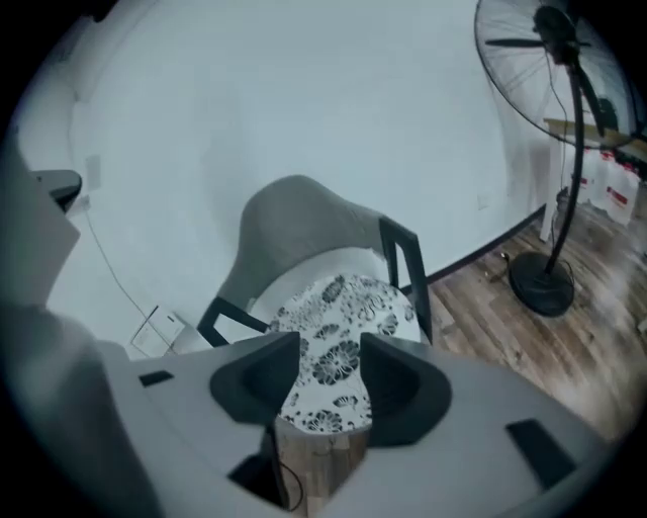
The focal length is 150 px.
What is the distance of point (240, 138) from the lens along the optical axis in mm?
396

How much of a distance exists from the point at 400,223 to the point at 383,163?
9.80 inches

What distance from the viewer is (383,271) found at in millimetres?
666

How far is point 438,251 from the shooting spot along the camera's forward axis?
67.1 centimetres

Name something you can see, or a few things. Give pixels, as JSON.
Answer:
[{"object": "cushion", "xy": [349, 298]}]

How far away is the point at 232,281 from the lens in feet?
1.38

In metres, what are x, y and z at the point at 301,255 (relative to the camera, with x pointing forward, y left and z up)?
(0.522, 0.087, 0.007)

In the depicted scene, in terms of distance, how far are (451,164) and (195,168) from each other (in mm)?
1010

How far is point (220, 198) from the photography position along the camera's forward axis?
49.9 cm

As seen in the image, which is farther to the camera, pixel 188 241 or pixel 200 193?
pixel 188 241

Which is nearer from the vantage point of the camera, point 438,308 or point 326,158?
point 326,158

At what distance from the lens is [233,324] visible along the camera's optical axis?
692 millimetres

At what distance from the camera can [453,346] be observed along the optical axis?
50.2 cm

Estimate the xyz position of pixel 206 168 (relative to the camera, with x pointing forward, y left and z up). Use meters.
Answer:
(0.431, 0.445, 0.330)

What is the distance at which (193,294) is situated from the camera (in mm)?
749

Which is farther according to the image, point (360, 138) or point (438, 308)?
point (438, 308)

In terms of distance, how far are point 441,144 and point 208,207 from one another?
3.122 ft

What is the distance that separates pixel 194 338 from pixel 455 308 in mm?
1555
